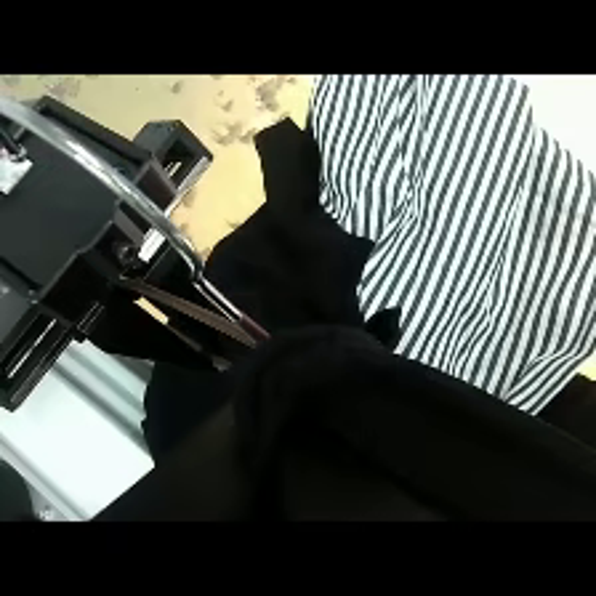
The point at (299, 121) is how far from the point at (453, 168) in metres? Digits only.
=> 0.14
Does the point at (184, 219) lie farther from the camera than the point at (416, 235)?
=> yep
For this image, is the camera closer to the point at (224, 200) or not, when compared with the point at (349, 270)?
=> nope
Estimate the camera's range to the point at (453, 168). Answer in metres. Digits only.
=> 0.37
i need the depth for the point at (299, 121)
Answer in metres. Digits only.
=> 0.47
Estimate the distance between the camera and the point at (275, 102). Answer in metres. Digits only.
=> 0.48
Can you measure the point at (224, 200) to the point at (416, 235) in metres? Digits only.
=> 0.18
